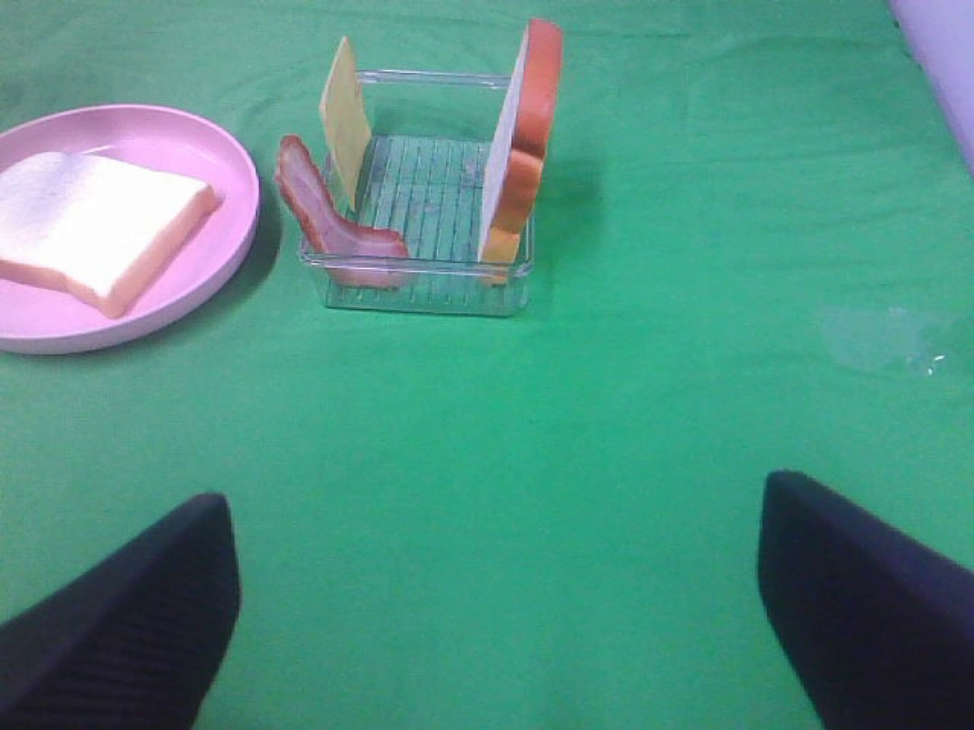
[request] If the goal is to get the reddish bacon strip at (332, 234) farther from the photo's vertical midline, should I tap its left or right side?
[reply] right
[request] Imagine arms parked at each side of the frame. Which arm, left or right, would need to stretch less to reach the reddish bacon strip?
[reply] left
